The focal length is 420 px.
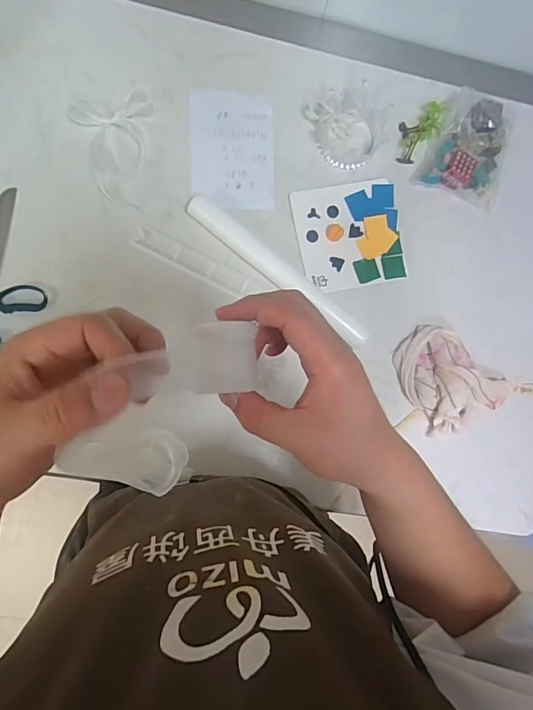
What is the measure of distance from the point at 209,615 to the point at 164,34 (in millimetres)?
793

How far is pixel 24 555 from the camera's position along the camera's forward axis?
1378 mm

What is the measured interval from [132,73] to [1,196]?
0.273 m

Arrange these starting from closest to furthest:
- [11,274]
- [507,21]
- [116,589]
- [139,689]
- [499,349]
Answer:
[139,689], [116,589], [11,274], [499,349], [507,21]

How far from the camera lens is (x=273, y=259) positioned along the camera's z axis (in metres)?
0.657

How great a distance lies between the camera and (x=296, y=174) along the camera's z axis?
66.6 centimetres

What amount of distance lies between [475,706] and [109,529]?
1.002 ft

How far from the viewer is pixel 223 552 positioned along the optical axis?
309 millimetres

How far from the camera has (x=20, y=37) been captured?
62.8 centimetres

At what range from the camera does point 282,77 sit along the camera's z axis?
2.265ft

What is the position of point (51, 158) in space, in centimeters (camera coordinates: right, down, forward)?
(-31.5, -28.7, 61.7)

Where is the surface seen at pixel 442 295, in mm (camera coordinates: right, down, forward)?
(288, -98, 688)

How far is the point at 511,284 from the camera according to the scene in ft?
2.283

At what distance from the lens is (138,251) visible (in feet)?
2.046

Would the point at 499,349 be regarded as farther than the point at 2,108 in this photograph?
Yes

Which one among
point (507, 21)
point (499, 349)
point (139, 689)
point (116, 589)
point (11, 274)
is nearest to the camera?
point (139, 689)

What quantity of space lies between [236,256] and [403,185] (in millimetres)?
301

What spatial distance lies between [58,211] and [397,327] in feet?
1.776

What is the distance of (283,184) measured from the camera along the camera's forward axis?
662mm

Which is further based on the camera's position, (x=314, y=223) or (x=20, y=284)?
(x=314, y=223)

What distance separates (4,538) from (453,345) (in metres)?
1.456

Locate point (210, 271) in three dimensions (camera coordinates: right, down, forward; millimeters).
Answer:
(-84, -127, 637)

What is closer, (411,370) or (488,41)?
(411,370)
